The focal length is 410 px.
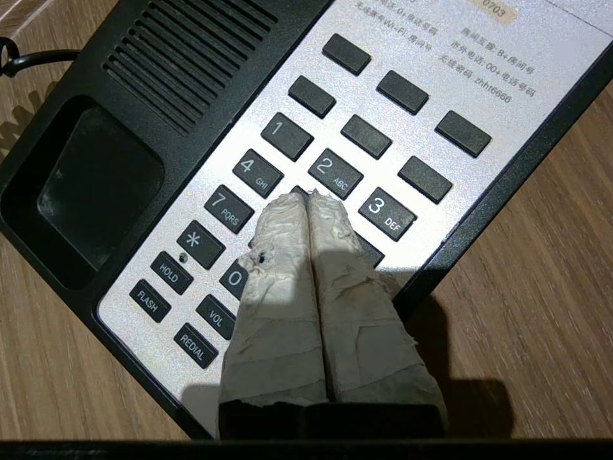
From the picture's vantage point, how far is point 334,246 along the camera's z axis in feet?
0.312

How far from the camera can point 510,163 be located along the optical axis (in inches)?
4.98

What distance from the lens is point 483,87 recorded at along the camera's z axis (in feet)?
0.425

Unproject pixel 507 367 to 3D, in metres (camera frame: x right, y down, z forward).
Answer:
(0.077, 0.053, 0.164)

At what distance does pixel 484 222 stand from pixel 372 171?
0.036 m

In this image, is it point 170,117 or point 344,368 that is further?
point 170,117

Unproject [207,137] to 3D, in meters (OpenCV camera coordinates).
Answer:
(-0.035, -0.032, 0.140)

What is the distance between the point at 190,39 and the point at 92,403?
0.494 ft

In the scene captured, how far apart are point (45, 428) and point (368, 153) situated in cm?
17.2

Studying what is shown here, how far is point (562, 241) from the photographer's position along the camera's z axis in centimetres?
16.8

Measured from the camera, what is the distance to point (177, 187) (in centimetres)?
14.0

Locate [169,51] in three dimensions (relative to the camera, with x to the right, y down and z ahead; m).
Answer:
(-0.050, -0.065, 0.146)

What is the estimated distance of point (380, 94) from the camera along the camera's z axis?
13.4cm

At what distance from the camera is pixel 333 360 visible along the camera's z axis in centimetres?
7.5

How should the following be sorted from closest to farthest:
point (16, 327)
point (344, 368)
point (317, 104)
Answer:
point (344, 368) < point (317, 104) < point (16, 327)

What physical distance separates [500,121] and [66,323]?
185mm

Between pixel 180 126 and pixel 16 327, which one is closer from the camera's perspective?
pixel 180 126

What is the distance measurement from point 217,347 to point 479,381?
0.103 m

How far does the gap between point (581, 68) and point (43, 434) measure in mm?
237

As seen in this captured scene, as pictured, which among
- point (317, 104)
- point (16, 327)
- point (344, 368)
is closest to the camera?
point (344, 368)

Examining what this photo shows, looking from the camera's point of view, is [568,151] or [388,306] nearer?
[388,306]

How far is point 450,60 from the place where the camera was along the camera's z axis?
132 mm

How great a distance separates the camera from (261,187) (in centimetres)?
13.5
